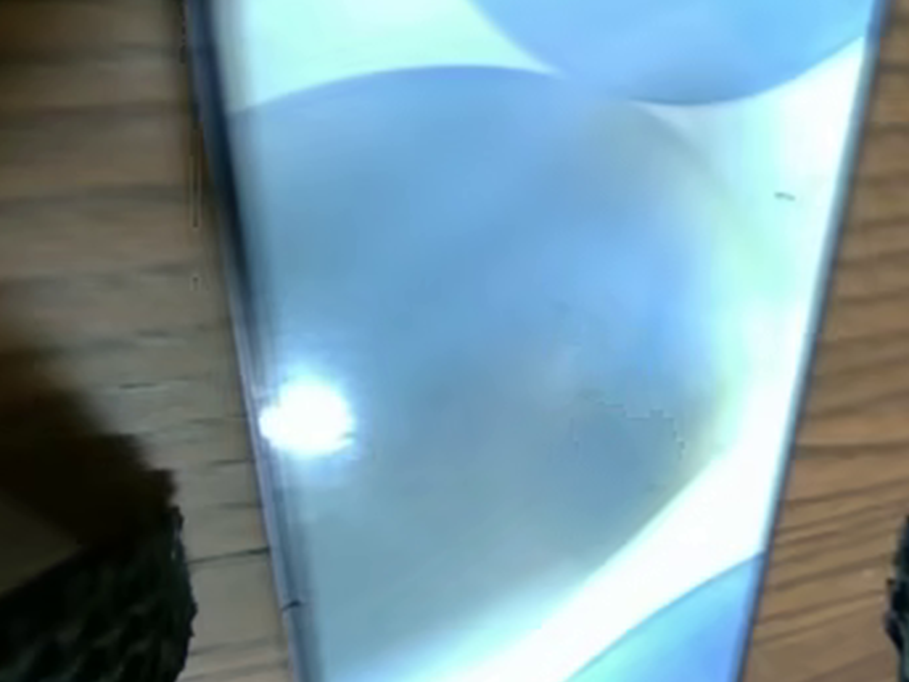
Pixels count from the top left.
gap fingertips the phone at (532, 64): 5 centimeters
